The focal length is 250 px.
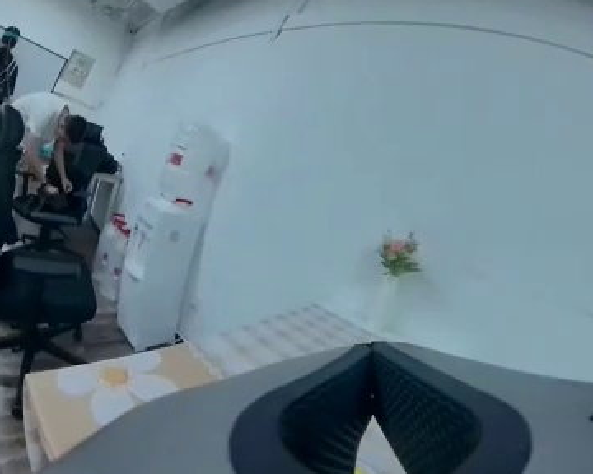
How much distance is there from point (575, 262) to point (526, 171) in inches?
14.53

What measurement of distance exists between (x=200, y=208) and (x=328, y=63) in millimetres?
1108

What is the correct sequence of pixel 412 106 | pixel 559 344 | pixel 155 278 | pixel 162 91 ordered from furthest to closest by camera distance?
pixel 162 91, pixel 155 278, pixel 412 106, pixel 559 344

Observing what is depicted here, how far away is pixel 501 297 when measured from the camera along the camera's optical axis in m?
0.633

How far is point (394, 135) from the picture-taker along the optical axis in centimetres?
91.1

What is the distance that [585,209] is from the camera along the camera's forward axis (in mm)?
473

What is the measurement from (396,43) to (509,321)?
1.334 meters

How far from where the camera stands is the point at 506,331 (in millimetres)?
610

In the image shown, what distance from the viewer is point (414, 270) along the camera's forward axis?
31.02 inches

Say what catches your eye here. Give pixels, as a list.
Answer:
- white water dispenser (172, 242)

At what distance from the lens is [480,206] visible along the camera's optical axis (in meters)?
0.701

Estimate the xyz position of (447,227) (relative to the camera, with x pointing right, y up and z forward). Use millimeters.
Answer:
(526, 28, 764)

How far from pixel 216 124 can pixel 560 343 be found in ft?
7.029

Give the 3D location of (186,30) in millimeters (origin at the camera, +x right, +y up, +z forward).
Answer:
(-1458, 2385, 2433)

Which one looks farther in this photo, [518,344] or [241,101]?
[241,101]

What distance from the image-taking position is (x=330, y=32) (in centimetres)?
119.4

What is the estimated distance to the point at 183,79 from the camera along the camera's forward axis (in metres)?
2.102

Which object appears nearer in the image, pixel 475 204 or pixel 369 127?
pixel 475 204
